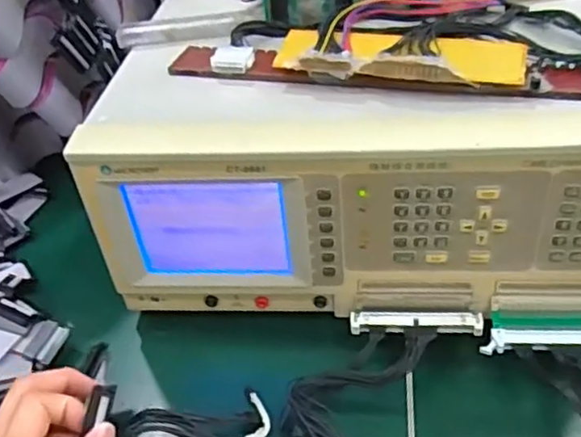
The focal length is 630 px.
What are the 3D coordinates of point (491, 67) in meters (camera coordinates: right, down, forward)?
(0.144, -0.107, 0.453)

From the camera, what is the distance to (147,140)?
0.46 metres

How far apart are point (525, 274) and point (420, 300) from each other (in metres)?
0.08

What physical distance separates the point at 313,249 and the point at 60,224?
33.8cm

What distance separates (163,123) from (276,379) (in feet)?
0.73

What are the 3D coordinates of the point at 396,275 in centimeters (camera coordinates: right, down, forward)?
(8.4, 4.5, 49.8)

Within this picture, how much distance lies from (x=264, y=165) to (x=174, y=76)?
13.1 cm

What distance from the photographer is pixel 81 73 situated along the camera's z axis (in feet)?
2.04

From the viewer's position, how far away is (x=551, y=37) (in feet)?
1.78

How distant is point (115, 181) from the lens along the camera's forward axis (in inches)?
18.03

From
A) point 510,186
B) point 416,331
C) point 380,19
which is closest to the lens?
point 510,186

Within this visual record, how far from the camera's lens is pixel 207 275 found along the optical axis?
530 mm

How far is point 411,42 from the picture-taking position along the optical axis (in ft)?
1.59

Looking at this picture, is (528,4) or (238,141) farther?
(528,4)

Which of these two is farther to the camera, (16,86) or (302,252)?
(16,86)

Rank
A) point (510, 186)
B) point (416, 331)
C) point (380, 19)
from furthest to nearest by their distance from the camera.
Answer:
point (380, 19)
point (416, 331)
point (510, 186)

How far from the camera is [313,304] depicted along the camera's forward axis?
52.9cm

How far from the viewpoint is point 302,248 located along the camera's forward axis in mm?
489

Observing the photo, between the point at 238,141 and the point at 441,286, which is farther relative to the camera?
the point at 441,286

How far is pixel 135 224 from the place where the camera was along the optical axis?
491 mm

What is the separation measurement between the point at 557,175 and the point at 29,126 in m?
0.60

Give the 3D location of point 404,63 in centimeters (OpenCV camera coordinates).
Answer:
(8.1, -10.9, 45.1)

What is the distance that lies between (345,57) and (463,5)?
16.0 centimetres
